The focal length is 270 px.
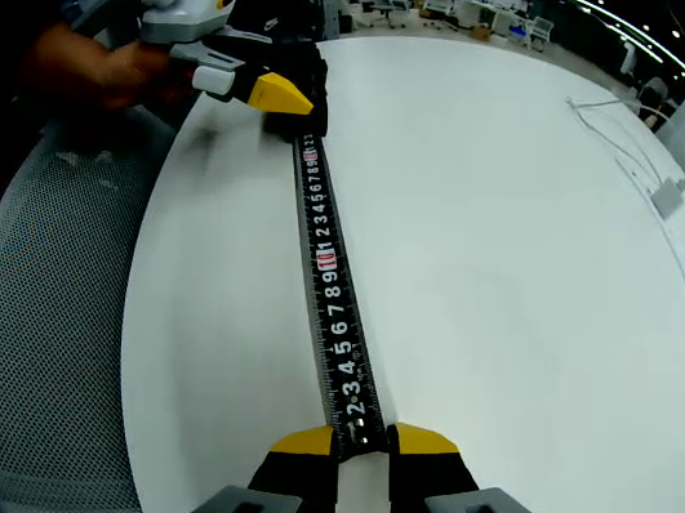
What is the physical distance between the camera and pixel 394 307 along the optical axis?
14.4 cm

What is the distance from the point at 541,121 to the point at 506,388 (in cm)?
32.2

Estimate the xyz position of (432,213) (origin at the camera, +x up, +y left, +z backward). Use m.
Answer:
(0.030, -0.059, -0.174)

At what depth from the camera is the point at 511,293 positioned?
5.58 inches

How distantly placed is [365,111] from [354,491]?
0.299 metres

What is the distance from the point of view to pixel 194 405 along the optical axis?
12.3cm

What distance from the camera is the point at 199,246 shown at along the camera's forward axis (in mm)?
177

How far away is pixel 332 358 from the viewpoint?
11.5 centimetres

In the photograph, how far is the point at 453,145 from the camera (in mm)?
212

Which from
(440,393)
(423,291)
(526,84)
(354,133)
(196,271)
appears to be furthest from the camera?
(526,84)

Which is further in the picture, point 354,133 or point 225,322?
point 354,133

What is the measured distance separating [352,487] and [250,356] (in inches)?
3.46

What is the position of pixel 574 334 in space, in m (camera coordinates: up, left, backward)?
(-0.045, -0.148, -0.123)

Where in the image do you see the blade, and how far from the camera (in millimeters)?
[329, 285], 138 millimeters

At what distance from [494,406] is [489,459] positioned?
30 millimetres

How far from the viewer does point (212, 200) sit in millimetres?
200

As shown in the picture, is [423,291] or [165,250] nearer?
[423,291]

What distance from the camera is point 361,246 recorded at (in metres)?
0.165
